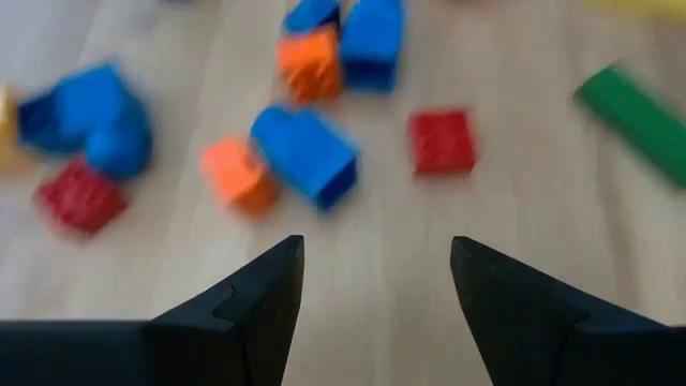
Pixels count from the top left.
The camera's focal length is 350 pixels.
Between the orange block seen at (308,52) and the blue brick seen at (308,153), my fingertips are closest to the blue brick.
The lateral move that lines the hand up with the green bar is 145mm right.
The range from the camera to the green bar is 181mm.
